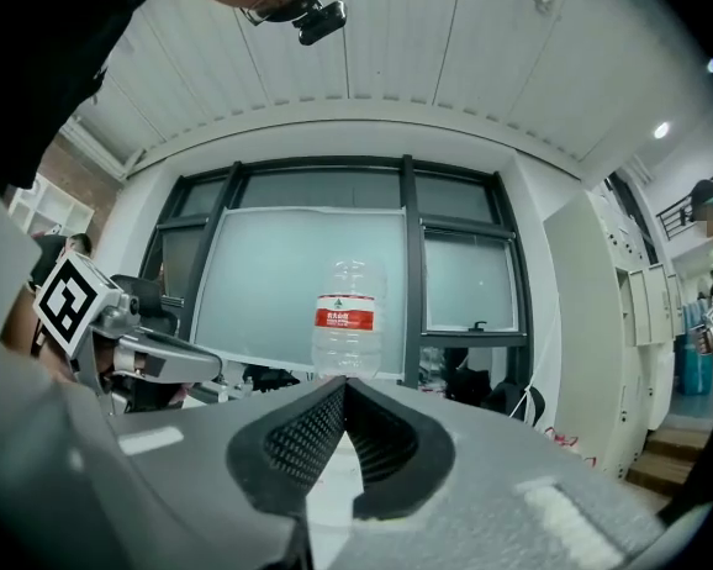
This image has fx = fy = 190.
Q1. Check if the surface at (405,180) is closer to camera than the bottle @ (344,318). Return a boolean.
A1. false

Q2. Please report the distance between the lens and the surface at (378,338).
A2. ~0.55 meters

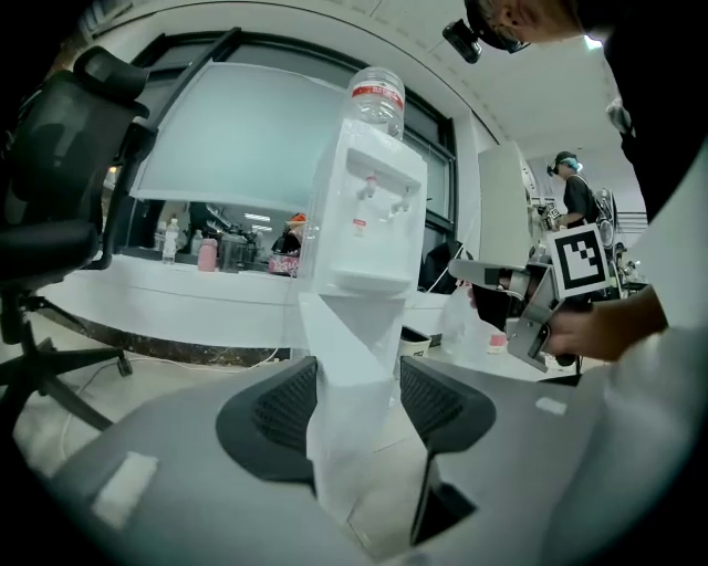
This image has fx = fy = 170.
Q3. Check if the surface at (489,181) is closer to camera than the surface at (247,149). Return a boolean.
A3. false

Q4. Please report the distance between the lens and the surface at (335,138).
A4. ~0.34 meters

